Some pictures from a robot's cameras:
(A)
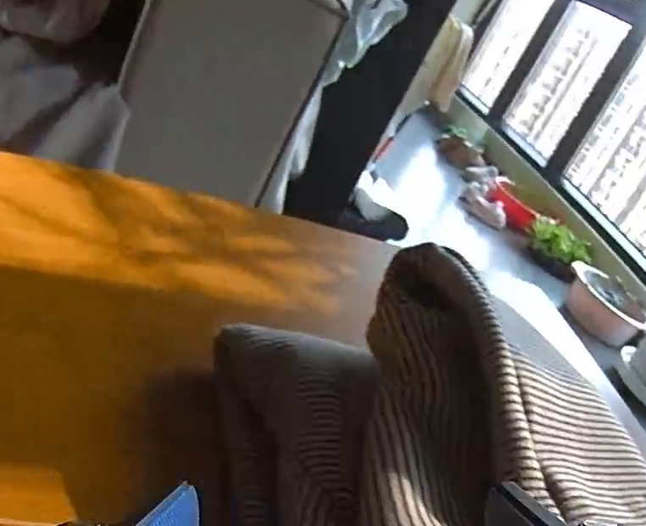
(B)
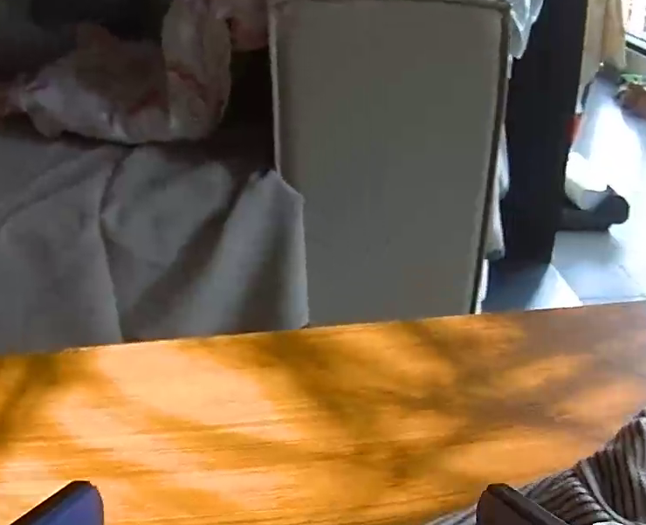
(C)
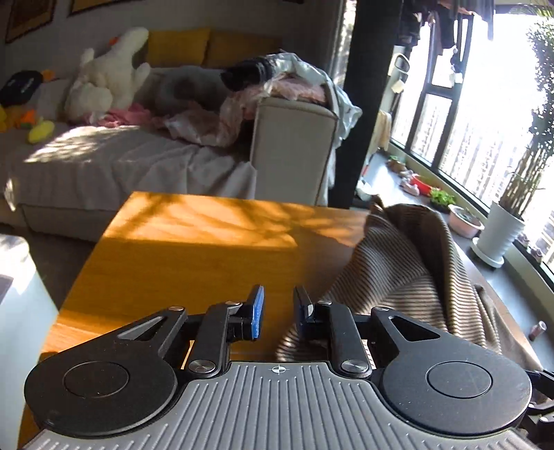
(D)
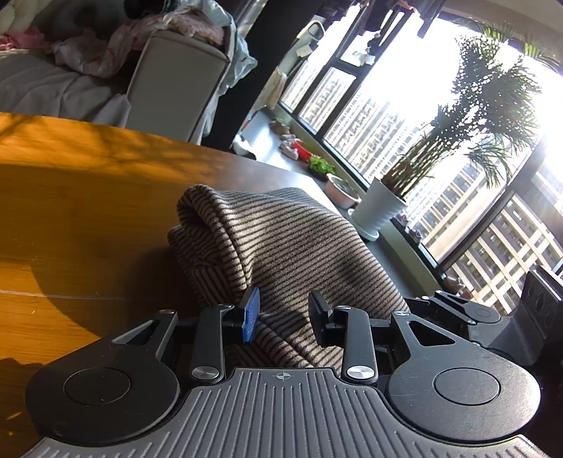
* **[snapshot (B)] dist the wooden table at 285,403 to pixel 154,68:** 66 centimeters
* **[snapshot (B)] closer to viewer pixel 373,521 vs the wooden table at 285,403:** Pixel 373,521
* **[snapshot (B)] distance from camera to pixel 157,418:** 27 centimeters
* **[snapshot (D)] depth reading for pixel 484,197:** 162 centimeters
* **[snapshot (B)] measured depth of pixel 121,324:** 72 centimeters
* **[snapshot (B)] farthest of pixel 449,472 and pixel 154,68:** Pixel 154,68
